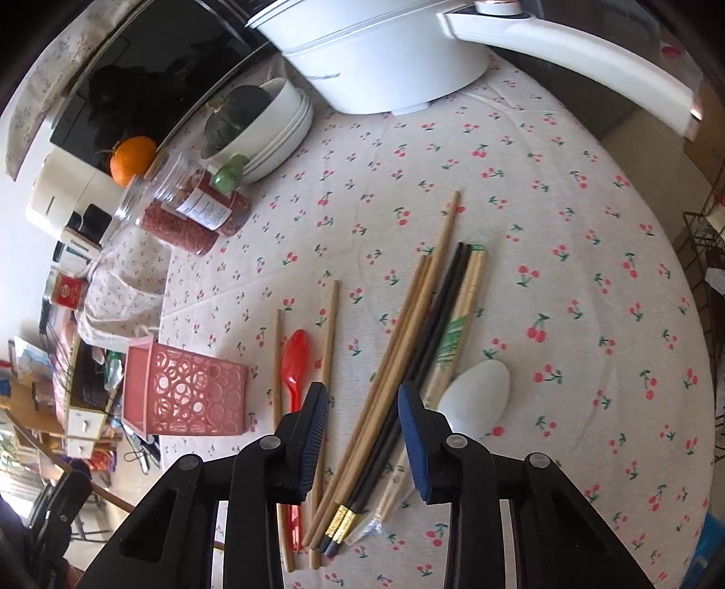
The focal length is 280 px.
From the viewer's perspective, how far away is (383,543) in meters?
0.144

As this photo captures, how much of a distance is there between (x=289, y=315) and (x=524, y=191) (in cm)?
21.3

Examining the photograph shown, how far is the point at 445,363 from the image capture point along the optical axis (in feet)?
0.520

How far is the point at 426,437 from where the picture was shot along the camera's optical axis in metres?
0.083

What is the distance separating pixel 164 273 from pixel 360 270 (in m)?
0.578

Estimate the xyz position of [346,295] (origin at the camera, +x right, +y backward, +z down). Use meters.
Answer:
(-0.014, -0.211, -0.018)

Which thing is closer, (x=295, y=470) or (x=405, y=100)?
(x=295, y=470)

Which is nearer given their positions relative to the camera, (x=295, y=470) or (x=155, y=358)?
(x=295, y=470)

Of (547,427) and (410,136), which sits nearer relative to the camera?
(547,427)

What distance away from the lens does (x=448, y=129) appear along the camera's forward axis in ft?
0.682

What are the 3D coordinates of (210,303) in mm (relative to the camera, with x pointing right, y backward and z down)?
(-181, -293, -18)

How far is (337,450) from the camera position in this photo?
0.180 meters

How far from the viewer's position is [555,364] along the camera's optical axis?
0.436 ft

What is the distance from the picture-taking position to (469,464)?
68 millimetres

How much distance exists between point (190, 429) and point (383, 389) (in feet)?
0.500

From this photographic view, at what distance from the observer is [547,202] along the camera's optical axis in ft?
0.510

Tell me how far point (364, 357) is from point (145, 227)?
306 mm
